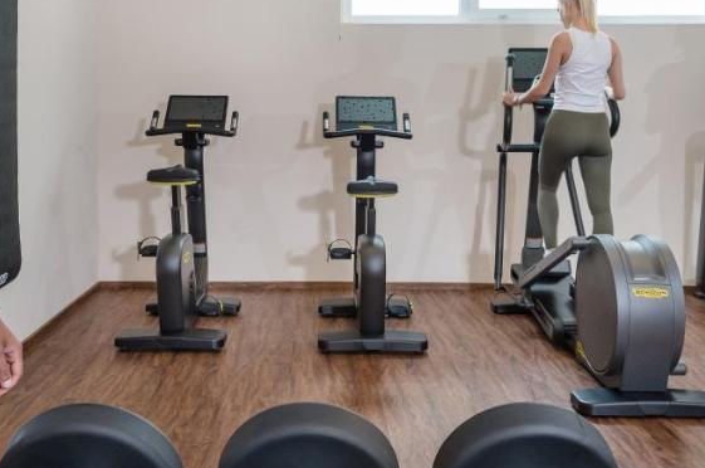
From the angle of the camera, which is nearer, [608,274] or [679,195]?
[608,274]

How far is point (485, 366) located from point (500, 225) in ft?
4.23

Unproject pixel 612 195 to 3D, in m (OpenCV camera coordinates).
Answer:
(1.50, -0.23, 5.61)

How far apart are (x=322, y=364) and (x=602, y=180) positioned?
158 centimetres

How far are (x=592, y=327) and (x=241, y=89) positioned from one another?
2.72 metres

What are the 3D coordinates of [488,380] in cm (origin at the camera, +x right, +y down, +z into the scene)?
(52, 56, 373)

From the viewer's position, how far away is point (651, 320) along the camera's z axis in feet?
10.7

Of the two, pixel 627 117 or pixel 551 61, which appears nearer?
pixel 551 61

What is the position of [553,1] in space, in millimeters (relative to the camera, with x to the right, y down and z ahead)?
(1146, -1336, 5491)

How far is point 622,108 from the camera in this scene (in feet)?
18.1

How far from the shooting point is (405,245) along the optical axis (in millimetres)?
5543

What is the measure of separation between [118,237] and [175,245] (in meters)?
1.47

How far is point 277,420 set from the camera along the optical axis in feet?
3.00

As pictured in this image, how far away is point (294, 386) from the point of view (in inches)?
142

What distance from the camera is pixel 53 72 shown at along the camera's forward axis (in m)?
4.36

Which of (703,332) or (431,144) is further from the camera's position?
(431,144)

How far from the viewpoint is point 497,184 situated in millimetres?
5480

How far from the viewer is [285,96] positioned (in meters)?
5.44

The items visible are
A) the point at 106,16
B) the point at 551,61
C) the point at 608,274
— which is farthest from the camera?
the point at 106,16

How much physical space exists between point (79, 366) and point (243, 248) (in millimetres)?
1823

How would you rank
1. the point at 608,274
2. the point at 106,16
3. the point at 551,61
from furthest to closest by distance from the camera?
the point at 106,16, the point at 551,61, the point at 608,274

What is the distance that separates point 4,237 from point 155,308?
1568mm

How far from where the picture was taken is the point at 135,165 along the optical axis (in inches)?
214
